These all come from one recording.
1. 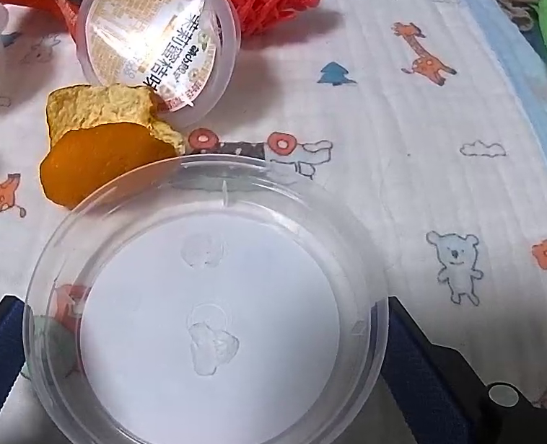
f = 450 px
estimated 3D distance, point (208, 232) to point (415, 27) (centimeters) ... 16.3
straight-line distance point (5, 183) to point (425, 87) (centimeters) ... 18.0
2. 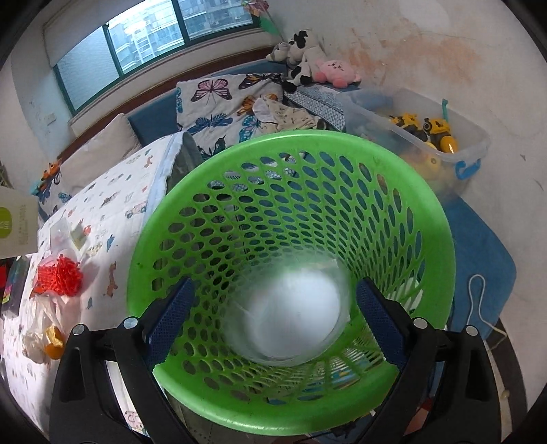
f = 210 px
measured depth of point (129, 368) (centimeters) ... 4.1
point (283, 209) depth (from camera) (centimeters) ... 29.2
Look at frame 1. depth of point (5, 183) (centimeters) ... 14.6
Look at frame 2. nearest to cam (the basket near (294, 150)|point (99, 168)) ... basket near (294, 150)
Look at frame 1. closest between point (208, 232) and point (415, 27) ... point (208, 232)
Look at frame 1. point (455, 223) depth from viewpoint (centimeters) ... 14.5
